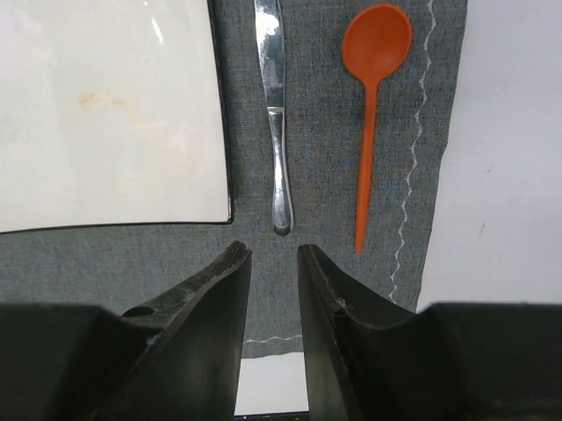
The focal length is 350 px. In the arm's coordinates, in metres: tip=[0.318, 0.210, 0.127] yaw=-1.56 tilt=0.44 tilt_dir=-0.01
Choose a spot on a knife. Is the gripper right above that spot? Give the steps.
Knife: at (275, 114)
Where the gripper would land: (274, 170)
Gap right in the picture ≈ 0.001 m
Gap up in the picture ≈ 0.040 m
Picture right, in the arm's axes = (cos(yaw), sin(yaw)) = (cos(-1.56), sin(-1.56)) = (0.011, -1.000)
Picture up, in the arm's axes = (-sin(yaw), cos(yaw)) = (1.000, 0.011)
Move = gap right × picture right + gap up × picture up = 0.001 × (0.011, -1.000) + 0.040 × (1.000, 0.011) = (0.040, -0.001) m
Goal = tip + move = (0.318, 0.210) + (0.040, -0.001) = (0.358, 0.209) m
Length of the move = √(0.040² + (-0.001)²) = 0.040 m
Lined up (within 0.02 m)? 0.040 ≥ 0.02, so no
